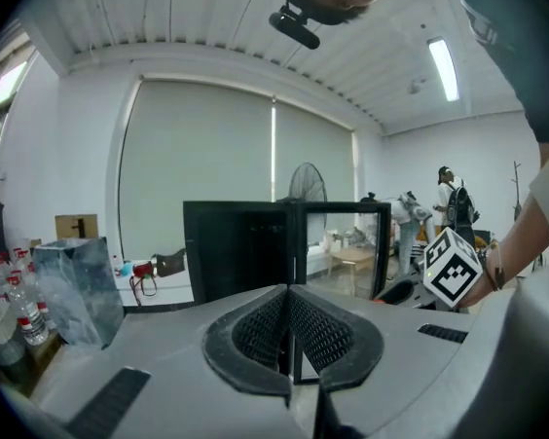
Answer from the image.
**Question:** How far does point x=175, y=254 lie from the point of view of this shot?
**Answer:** Roughly 1.36 metres.

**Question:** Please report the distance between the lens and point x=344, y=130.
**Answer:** Roughly 2.35 metres.

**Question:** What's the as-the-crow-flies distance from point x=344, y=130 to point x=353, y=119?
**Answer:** Roughly 0.29 metres.

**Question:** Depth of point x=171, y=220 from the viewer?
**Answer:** Roughly 1.37 metres.

